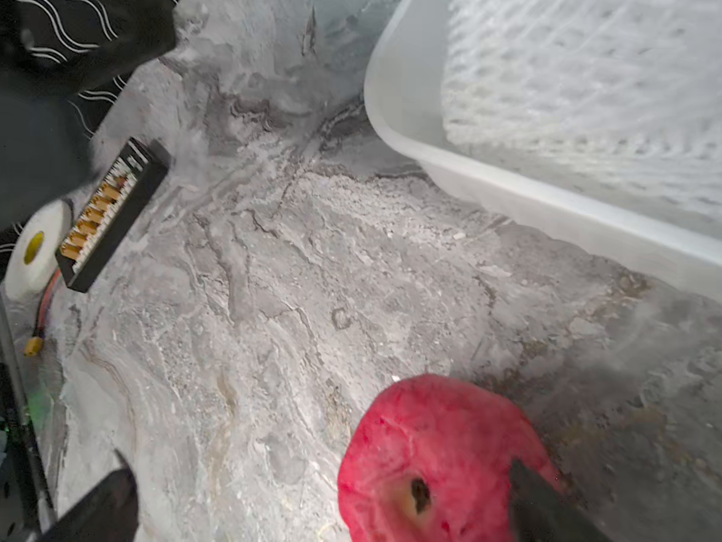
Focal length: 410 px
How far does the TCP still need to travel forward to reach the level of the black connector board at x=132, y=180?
around 0.318m

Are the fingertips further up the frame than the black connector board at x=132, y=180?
no

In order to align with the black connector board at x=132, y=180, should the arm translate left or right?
left

